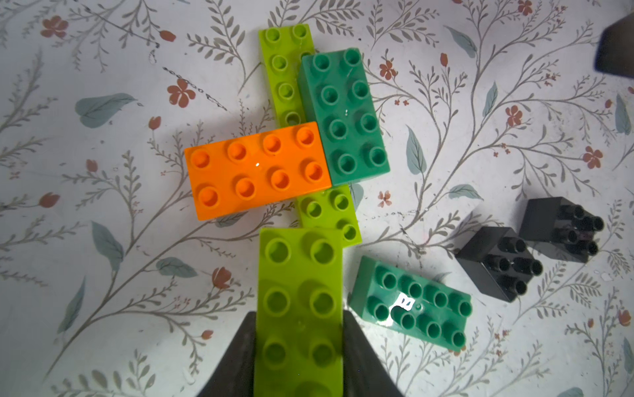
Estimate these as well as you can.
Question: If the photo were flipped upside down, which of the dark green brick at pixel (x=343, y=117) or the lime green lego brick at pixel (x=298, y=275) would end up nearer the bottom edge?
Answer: The dark green brick

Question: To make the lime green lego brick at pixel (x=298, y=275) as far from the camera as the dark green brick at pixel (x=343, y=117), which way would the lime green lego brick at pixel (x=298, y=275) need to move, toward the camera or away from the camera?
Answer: Away from the camera

